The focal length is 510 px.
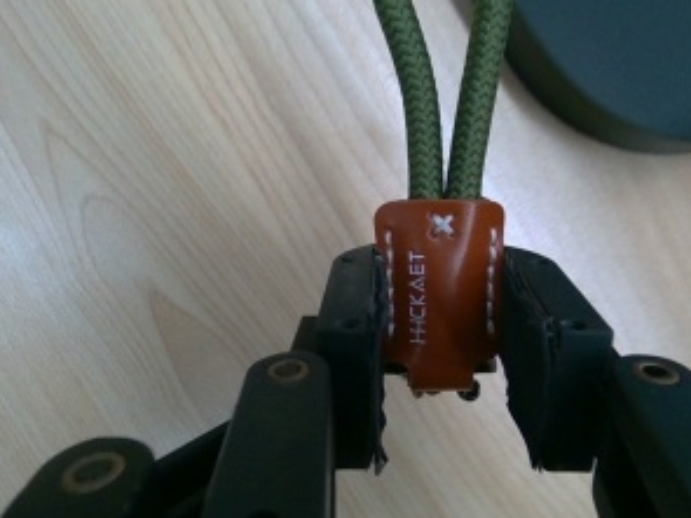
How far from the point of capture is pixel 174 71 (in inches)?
7.75

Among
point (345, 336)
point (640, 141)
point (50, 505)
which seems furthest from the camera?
point (640, 141)

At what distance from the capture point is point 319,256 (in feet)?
0.65

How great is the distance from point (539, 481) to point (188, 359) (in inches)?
5.80

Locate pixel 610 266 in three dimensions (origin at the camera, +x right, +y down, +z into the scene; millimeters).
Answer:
(106, 3, 194)

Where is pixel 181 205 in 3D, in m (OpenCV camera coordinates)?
(-0.061, -0.020, 0.199)

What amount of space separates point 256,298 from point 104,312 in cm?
5.7

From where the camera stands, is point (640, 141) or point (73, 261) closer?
point (640, 141)

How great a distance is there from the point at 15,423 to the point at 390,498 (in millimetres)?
145

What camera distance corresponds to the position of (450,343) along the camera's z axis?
0.10 meters

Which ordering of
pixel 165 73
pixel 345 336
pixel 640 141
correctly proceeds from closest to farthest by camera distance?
pixel 345 336 < pixel 640 141 < pixel 165 73

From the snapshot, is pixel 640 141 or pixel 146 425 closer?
pixel 640 141

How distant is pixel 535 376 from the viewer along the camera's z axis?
0.08 metres

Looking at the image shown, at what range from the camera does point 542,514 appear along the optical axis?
0.20 metres

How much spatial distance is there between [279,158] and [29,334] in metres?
0.11

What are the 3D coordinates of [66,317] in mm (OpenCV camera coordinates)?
(-104, 22, 202)

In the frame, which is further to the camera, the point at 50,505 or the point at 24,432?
the point at 24,432

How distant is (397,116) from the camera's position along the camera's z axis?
0.19m

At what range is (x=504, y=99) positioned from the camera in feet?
0.63

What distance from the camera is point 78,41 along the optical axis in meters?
0.20

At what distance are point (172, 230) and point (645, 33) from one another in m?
0.20

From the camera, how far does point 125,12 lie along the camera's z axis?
197 mm

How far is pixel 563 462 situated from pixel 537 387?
1.3cm
